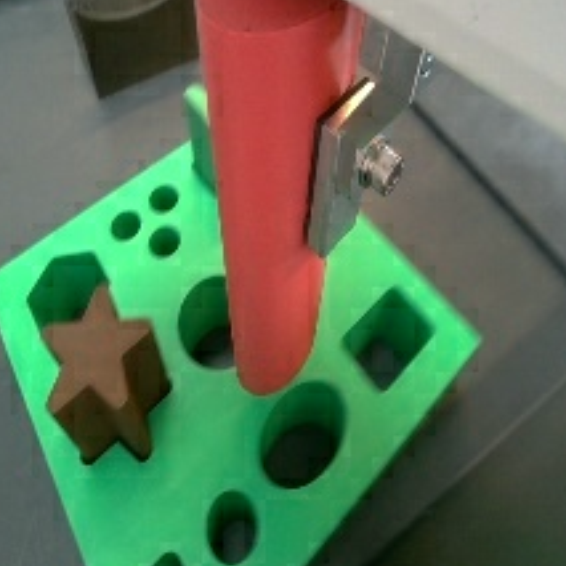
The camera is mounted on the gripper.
What's the depth to the spot at (x=213, y=320)? Reply in plain English.
About 30.4cm from the camera.
How far off is the spot at (x=19, y=67) from whoever took this picture? Reply in plain English.
It's 45.1cm away.
I'd like to know which is nearer the camera: the spot at (x=152, y=405) or the spot at (x=70, y=171). Reply in plain English.
The spot at (x=152, y=405) is closer.
Distance of the spot at (x=211, y=479) relative to the spot at (x=19, y=67)? Reply in plain English.
Roughly 43.9cm.
